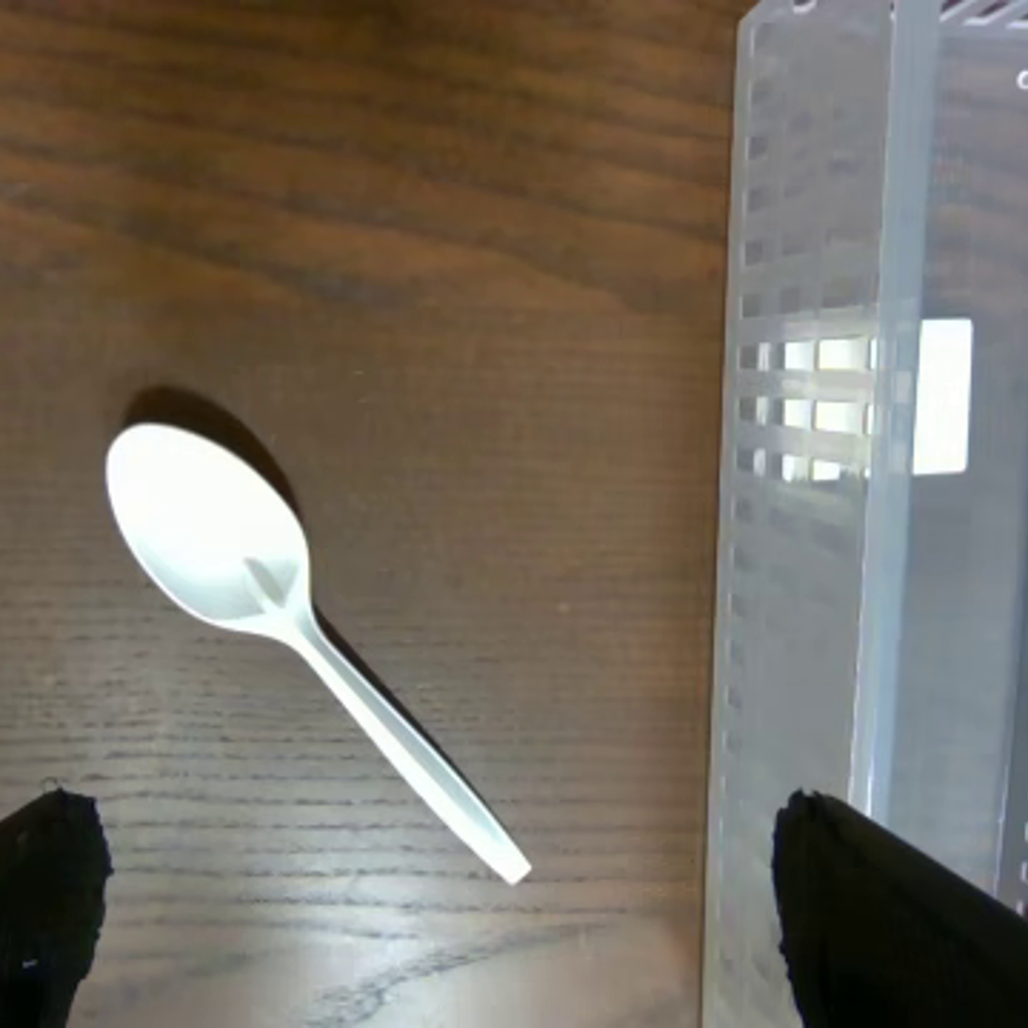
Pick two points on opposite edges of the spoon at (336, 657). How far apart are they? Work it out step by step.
True size: about 14.8 cm
Endpoints: (117, 439), (493, 814)
Size in the image = sqrt((493 - 117)^2 + (814 - 439)^2) = 531 px
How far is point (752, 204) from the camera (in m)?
0.247
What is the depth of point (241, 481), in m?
0.235
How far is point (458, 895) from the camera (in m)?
0.273
